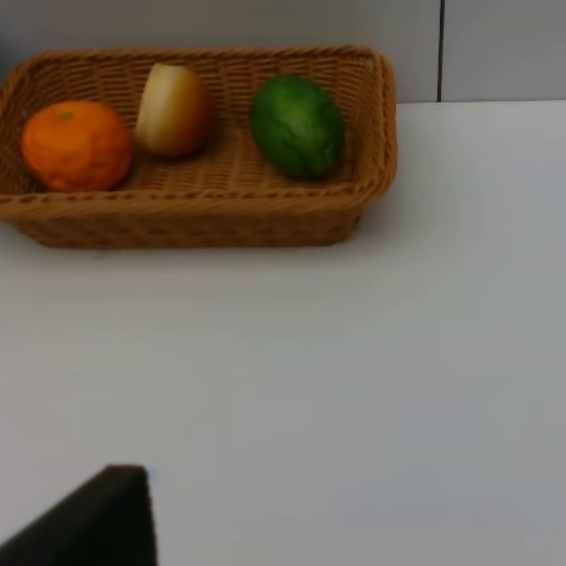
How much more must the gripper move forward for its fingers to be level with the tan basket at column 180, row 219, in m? 0.394 m
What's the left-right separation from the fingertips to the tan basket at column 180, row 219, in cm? Left: 14.3 cm
